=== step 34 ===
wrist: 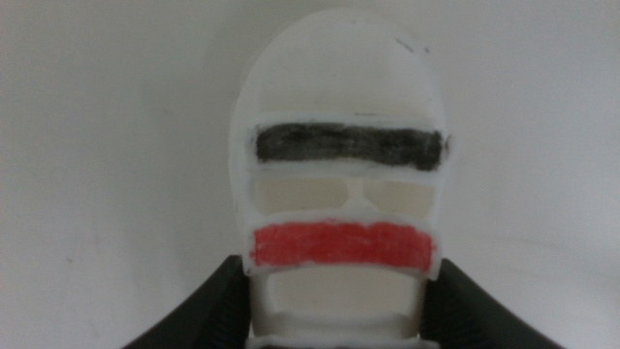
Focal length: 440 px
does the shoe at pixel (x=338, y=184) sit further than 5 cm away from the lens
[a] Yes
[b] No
a

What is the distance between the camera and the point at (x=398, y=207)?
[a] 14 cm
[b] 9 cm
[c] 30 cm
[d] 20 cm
b

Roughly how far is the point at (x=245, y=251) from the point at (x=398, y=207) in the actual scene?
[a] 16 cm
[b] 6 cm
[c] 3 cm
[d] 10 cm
c

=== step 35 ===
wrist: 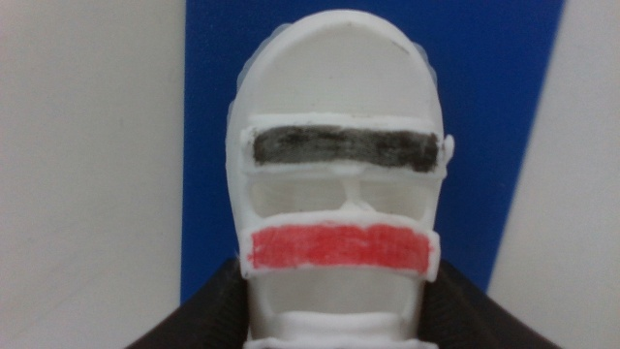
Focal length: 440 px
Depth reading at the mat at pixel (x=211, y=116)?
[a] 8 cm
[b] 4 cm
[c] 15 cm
c

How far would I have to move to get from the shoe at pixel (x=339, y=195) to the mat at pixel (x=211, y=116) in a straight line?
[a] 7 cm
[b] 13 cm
a

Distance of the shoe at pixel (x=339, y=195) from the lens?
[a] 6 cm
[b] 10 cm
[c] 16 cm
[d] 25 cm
b

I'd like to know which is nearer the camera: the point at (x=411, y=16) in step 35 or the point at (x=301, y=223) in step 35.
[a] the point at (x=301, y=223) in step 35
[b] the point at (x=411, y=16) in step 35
a

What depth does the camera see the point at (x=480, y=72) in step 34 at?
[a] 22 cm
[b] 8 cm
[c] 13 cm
c

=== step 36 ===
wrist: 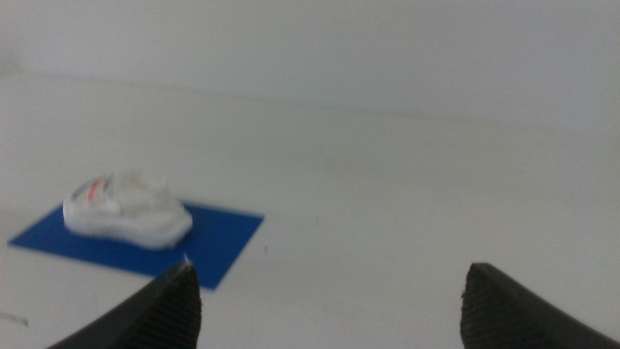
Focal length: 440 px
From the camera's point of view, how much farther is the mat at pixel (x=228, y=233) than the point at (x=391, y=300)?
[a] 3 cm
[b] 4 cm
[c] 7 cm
c

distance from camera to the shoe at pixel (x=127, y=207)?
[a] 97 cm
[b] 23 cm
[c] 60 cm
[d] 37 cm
d

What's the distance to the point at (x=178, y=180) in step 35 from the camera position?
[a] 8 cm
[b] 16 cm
b

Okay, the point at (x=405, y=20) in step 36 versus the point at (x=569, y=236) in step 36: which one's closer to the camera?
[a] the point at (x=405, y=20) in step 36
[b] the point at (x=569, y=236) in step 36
b

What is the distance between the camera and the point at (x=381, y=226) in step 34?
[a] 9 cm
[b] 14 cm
a

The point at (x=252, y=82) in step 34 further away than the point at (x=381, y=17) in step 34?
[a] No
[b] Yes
a

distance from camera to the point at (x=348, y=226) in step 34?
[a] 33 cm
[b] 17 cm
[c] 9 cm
c

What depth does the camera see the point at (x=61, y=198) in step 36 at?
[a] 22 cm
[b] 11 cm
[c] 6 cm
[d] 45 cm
d

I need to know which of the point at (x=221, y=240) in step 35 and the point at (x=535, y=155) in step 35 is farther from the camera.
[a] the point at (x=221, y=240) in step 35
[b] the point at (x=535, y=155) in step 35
a

